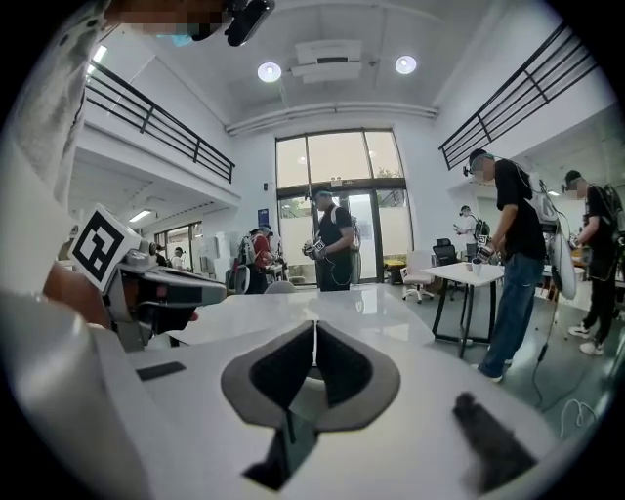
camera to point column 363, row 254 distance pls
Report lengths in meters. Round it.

3.73 m

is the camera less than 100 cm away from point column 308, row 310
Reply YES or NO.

YES

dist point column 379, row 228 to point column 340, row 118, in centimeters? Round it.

331 cm

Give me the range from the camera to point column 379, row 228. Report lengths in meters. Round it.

3.62 m

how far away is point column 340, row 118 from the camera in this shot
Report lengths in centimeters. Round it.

333 cm

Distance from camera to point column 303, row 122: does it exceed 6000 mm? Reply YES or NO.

NO

